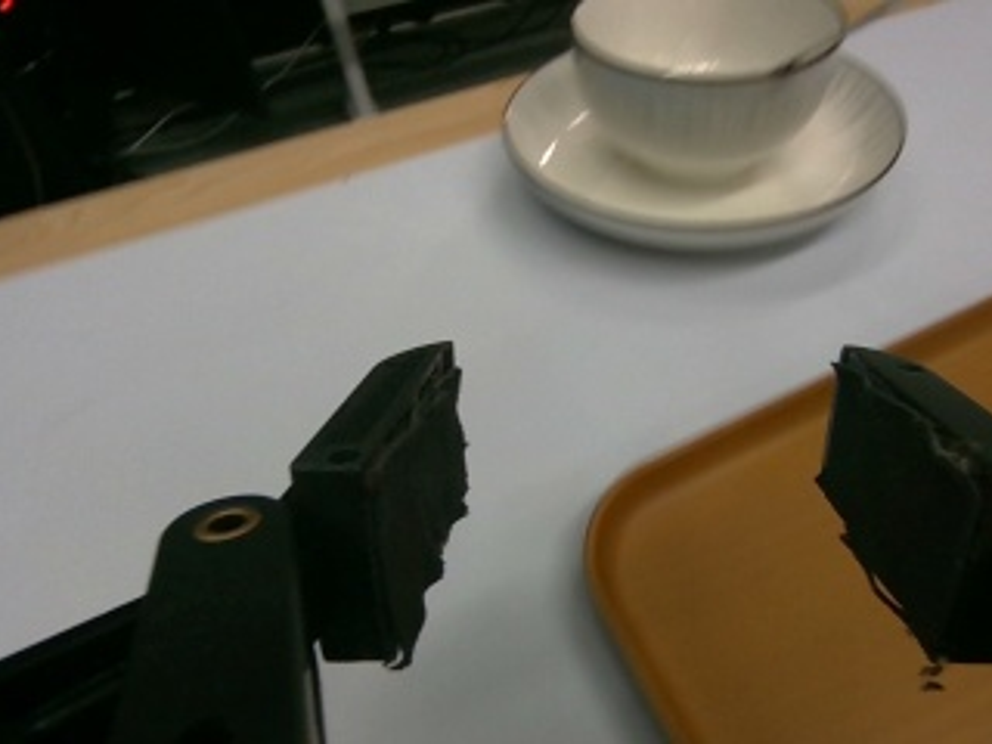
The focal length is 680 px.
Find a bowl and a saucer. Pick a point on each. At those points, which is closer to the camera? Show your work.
Bowl: pixel (739, 100), depth ≈ 25.0 cm
Saucer: pixel (798, 187), depth ≈ 30.5 cm
Depths: 25.0 < 30.5
Answer: bowl
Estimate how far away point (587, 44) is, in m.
0.26
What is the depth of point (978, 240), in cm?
28.9
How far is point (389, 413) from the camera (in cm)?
8.2
